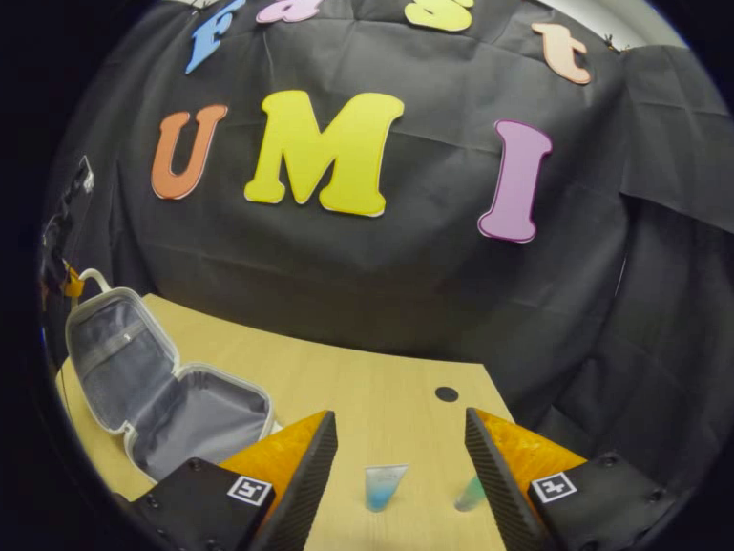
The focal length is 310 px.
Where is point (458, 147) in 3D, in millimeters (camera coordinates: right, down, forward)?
(195, -325, 587)

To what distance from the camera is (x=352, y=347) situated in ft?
2.414

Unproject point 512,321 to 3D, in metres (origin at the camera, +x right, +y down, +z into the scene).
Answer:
(0.379, 0.138, 0.714)

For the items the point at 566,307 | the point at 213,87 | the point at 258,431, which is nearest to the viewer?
the point at 258,431

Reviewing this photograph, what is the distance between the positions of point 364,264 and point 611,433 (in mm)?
995

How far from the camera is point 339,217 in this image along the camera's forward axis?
640 millimetres

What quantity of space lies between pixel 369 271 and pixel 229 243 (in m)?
0.346

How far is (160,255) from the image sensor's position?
659 millimetres

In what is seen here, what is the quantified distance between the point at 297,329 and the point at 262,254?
227 mm

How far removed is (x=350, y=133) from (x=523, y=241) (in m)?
0.491

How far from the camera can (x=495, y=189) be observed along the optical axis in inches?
24.00

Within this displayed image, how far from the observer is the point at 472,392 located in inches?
23.81

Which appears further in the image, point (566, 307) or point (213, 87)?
point (566, 307)

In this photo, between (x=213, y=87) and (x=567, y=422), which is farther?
(x=567, y=422)

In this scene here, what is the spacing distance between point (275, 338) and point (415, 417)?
39.3 centimetres

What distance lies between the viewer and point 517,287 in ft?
2.248

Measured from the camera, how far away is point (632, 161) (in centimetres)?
56.0

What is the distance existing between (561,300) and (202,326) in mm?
963

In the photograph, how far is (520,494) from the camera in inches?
2.29

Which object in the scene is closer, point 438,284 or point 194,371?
point 194,371

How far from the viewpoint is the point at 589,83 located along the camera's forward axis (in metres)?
0.489

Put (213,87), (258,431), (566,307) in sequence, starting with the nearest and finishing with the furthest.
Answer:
(258,431) < (213,87) < (566,307)

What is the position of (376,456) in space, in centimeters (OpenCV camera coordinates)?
(0.4, 33.4, 40.4)
